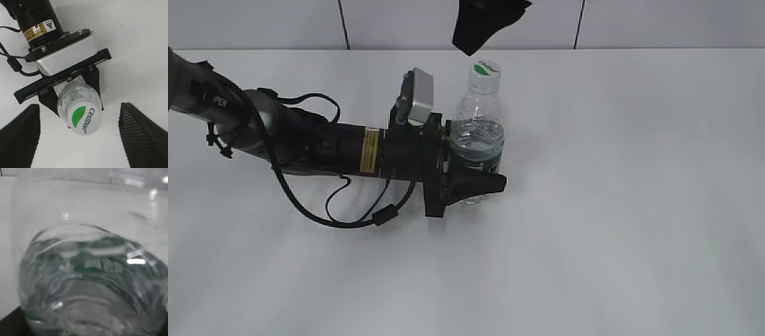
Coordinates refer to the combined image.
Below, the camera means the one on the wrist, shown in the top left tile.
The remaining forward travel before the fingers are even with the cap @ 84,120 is 2.5 cm.
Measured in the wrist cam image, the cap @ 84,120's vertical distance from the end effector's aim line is 2.3 cm down.
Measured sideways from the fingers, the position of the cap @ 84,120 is 0.4 cm to the right.
